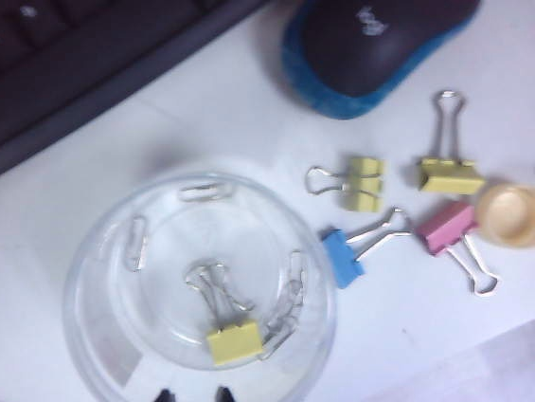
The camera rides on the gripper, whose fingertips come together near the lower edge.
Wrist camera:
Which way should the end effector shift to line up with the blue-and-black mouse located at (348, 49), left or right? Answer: Right!
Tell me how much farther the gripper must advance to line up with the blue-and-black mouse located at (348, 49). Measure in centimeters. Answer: 12.1 cm or so.
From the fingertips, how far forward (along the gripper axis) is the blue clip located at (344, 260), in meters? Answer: 0.109 m more.
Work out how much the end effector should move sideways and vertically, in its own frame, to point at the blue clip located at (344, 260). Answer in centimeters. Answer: Go 5.8 cm right and 3.4 cm down.
